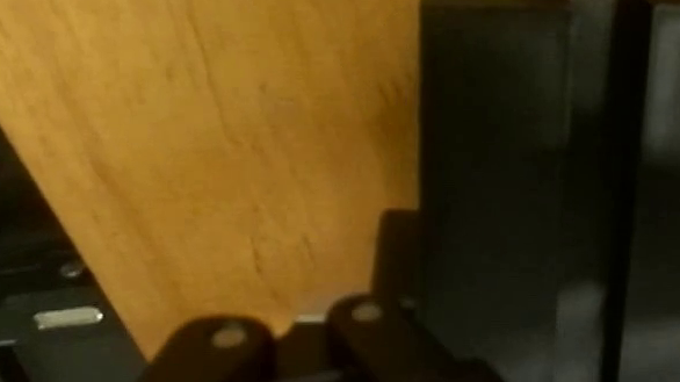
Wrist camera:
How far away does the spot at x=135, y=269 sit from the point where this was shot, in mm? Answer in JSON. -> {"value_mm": 190}
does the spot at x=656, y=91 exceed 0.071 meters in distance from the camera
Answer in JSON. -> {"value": true}
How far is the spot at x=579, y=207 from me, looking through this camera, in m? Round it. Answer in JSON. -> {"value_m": 0.15}
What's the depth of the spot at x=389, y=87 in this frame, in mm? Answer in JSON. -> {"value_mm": 164}
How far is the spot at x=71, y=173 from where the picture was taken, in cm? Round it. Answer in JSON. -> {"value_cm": 18}
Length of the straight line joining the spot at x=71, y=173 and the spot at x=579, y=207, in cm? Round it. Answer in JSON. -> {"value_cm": 10}
